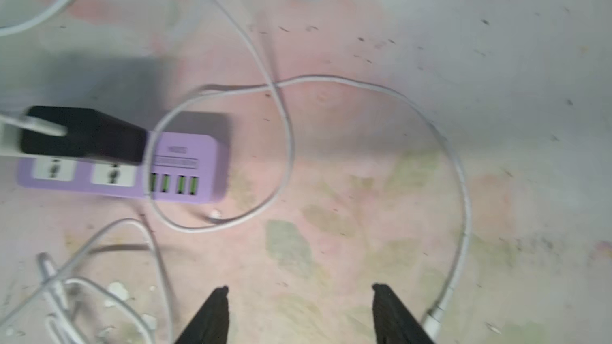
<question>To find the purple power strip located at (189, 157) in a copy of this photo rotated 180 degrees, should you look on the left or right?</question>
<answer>right</answer>
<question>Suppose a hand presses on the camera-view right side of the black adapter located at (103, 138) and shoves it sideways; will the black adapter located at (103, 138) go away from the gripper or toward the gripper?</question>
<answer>away from the gripper</answer>
